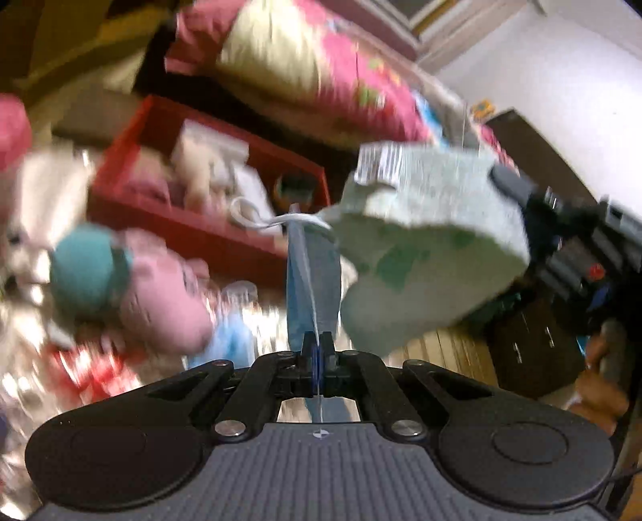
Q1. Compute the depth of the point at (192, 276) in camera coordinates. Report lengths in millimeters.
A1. 240

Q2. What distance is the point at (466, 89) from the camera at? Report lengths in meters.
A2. 2.39

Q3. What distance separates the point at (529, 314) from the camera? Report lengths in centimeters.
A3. 122

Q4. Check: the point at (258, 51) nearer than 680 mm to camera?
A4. yes

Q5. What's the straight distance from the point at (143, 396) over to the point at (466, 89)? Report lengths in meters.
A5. 3.37

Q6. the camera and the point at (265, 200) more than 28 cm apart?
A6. yes

